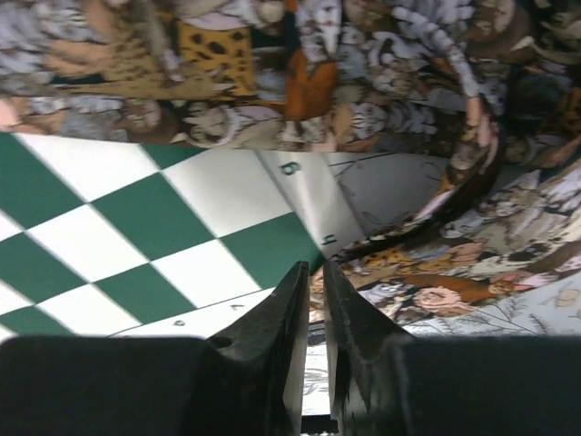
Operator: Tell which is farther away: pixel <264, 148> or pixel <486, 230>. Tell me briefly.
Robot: Pixel <264, 148> is the farther one.
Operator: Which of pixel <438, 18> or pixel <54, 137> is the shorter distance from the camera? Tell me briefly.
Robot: Pixel <438, 18> sits closer.
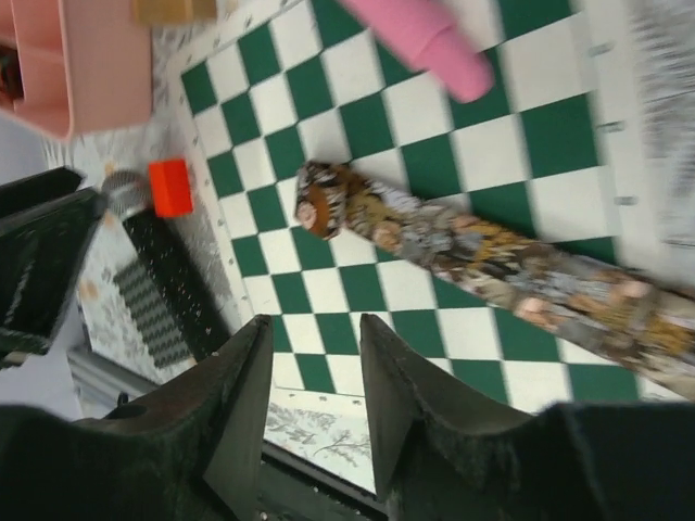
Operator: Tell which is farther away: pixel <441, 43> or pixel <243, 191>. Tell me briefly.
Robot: Pixel <243, 191> is the farther one.
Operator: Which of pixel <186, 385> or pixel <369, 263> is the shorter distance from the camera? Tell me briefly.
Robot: Pixel <186, 385> sits closer.
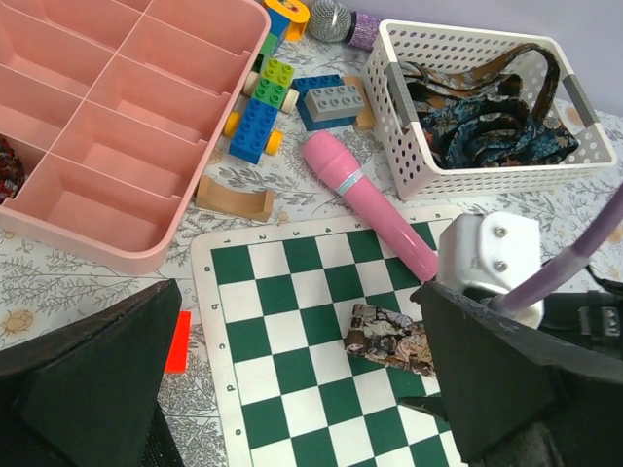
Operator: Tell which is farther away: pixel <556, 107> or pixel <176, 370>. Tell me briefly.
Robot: Pixel <556, 107> is the farther one.
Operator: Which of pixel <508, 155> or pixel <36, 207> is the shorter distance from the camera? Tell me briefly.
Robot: Pixel <36, 207> sits closer.
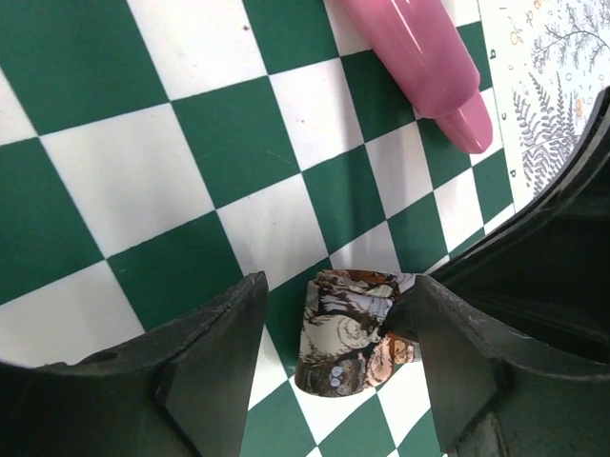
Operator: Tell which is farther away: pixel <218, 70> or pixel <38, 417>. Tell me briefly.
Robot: Pixel <218, 70> is the farther one.
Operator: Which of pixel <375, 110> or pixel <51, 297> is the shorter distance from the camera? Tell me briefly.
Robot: Pixel <51, 297> sits closer.
